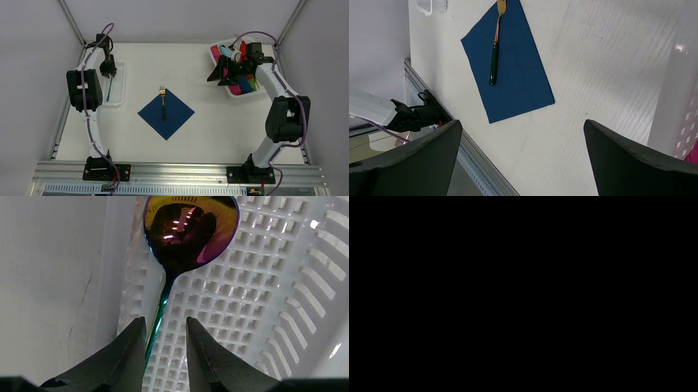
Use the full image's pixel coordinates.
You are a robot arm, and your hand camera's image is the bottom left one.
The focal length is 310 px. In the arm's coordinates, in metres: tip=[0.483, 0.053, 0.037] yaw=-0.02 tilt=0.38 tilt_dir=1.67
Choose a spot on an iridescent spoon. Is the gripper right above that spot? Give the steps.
Iridescent spoon: at (190, 222)
Where the gripper would land: (167, 307)
Offset right in the picture ≈ 0.011 m
Offset up in the picture ≈ 0.053 m
Picture right, in the arm's axes = (cos(yaw), sin(yaw)) = (cos(-0.02), sin(-0.02)) = (1.000, -0.020)
Picture up, in the arm's axes = (-sin(yaw), cos(yaw)) = (0.020, 1.000)
Move = offset right * picture right + offset up * picture up = 0.011 * (1.000, -0.020) + 0.053 * (0.020, 1.000) = (0.012, 0.053) m
Target = tip + move = (0.483, 0.053) + (0.012, 0.053) = (0.495, 0.106) m
Length of the move = sqrt(0.012^2 + 0.053^2) = 0.054 m
Lined up (within 0.02 m)? 0.054 >= 0.02, so no
